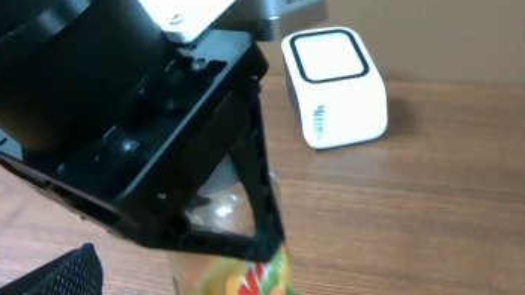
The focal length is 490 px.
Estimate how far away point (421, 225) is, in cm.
38.6
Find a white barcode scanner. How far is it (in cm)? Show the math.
Pixel: (336, 86)
Edge pixels: (291, 94), (379, 77)
Apparent size = √((379 − 291)² + (94 − 77)²) = 90 px
True size ≈ 9.1 cm
Distance from the camera = focal length × true size / apparent size = 490 × 9.1 / 90 = 49.5 cm
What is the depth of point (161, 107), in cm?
14.1
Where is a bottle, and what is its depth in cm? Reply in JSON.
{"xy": [236, 292], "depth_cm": 21.3}
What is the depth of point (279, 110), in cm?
57.8
